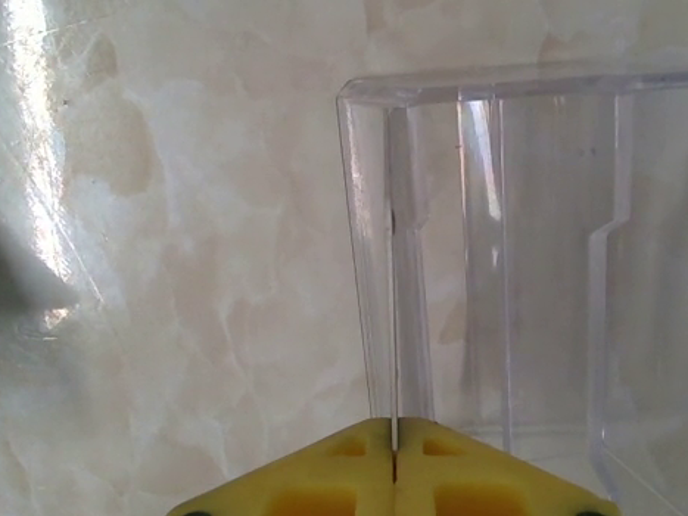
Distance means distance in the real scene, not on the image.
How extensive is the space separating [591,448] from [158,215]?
0.145m

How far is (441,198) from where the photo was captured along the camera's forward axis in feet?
0.501

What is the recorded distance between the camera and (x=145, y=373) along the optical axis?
17.8 centimetres

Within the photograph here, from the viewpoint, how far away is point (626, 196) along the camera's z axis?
14.8 cm

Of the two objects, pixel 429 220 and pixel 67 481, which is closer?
pixel 429 220

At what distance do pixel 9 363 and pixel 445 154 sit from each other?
0.142 metres

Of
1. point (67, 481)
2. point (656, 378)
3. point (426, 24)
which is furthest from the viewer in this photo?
point (67, 481)

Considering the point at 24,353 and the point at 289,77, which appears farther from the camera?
the point at 24,353

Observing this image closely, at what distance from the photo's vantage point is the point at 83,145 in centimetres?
15.7

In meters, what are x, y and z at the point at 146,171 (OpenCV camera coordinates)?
(-0.052, -0.023, 0.158)

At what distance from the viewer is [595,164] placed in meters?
0.146

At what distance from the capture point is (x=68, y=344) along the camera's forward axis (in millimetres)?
177

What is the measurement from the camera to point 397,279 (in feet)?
0.530

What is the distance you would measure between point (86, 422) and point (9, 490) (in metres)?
0.038

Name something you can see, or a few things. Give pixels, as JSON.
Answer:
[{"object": "transparent plastic case", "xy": [629, 285]}]

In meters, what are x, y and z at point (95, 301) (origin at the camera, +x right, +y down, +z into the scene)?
(-0.071, 0.012, 0.172)

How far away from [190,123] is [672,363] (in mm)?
151

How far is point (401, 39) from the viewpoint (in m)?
0.141
